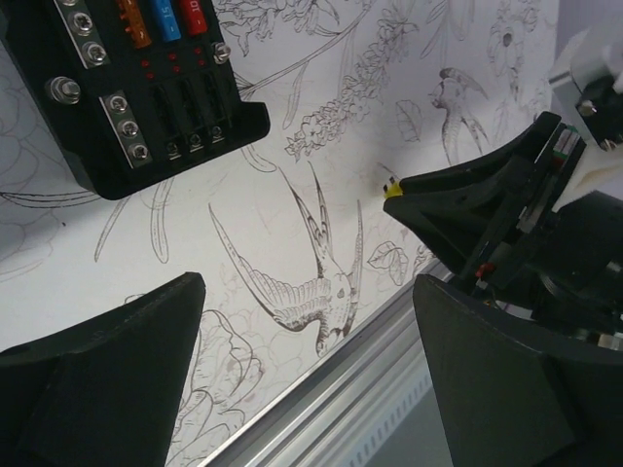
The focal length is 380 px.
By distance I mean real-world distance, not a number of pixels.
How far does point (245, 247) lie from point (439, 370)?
14.7 centimetres

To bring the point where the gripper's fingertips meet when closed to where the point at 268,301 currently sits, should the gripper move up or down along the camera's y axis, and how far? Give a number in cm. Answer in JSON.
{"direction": "down", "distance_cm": 2.7}

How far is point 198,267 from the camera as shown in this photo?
0.715 feet

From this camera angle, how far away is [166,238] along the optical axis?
202mm

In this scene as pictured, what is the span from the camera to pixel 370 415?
0.374 m

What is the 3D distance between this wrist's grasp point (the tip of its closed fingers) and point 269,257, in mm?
106

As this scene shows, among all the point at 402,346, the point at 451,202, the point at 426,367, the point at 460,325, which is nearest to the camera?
the point at 460,325

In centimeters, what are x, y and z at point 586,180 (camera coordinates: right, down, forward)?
(13.1, -2.6, 18.0)

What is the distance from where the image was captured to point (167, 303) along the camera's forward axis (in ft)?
0.371

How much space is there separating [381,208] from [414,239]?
68mm

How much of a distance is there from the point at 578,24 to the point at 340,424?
2.019 ft

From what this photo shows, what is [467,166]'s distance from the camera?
0.257 meters

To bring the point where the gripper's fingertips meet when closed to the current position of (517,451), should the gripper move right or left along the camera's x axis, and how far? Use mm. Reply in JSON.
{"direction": "right", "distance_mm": 49}

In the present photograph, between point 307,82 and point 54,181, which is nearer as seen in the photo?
point 54,181

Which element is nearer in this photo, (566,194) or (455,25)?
(566,194)

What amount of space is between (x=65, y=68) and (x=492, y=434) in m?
0.181

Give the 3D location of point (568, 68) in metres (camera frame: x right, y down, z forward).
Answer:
(0.105, -0.068, 0.154)

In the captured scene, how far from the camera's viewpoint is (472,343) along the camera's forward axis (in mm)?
97

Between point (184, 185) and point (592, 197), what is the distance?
0.225 meters

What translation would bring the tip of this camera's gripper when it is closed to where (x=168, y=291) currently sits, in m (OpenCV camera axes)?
(-0.039, 0.000, -0.030)

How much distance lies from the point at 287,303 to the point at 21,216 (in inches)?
6.50

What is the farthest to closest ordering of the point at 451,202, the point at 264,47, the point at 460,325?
the point at 451,202 → the point at 264,47 → the point at 460,325

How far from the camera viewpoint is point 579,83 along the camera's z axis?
0.503 feet

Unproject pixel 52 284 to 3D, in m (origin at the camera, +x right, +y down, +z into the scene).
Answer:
(-0.117, 0.022, 0.169)

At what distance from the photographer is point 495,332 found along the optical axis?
0.086 meters

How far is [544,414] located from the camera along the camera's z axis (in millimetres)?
67

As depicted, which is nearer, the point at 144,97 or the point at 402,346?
the point at 144,97
